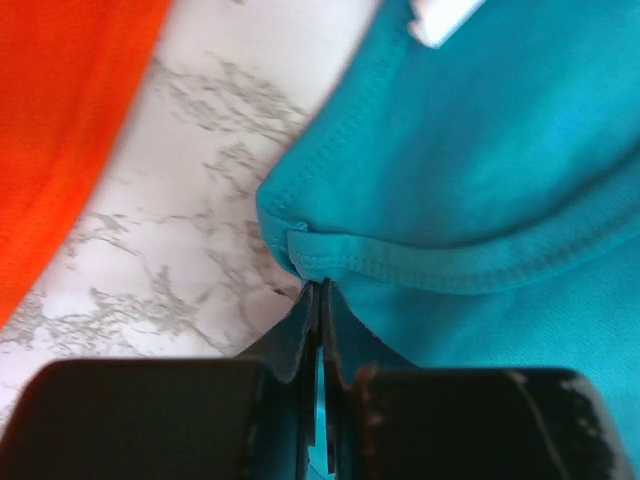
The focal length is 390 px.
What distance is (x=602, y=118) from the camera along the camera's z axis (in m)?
0.121

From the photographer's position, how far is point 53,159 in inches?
5.35

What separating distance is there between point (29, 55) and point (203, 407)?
0.469 ft

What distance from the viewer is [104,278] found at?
0.161 m

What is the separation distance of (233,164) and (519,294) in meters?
0.112

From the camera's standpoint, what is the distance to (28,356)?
181 millimetres

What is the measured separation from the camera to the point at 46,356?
18.0 cm

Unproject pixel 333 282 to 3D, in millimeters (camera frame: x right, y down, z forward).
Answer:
(3, 15, 145)

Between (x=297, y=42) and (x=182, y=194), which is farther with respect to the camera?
(x=182, y=194)

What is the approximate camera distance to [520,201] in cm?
13.3

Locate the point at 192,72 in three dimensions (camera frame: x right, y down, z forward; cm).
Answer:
(-4.3, -5.5, 12.6)

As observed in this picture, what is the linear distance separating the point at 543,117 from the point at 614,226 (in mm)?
44

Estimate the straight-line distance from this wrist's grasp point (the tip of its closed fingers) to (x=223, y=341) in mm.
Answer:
55

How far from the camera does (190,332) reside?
0.558 ft

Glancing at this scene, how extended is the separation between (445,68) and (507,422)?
11.5cm

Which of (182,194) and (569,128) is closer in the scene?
(569,128)

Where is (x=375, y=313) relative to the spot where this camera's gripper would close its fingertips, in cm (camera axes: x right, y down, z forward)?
(2.1, 1.0, 0.5)

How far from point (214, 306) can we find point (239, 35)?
10.3 centimetres

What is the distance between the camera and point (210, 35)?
0.121 metres

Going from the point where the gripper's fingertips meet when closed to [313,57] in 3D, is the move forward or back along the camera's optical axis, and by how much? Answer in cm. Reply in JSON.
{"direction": "back", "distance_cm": 2.6}

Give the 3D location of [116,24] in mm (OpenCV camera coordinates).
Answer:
(-63, -66, 117)

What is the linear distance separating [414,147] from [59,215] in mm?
130

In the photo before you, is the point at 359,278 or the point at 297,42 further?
the point at 359,278

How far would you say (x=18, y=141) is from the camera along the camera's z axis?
134 millimetres

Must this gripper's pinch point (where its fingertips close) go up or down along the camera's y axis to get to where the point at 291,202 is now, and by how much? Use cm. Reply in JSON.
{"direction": "up", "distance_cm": 3.2}
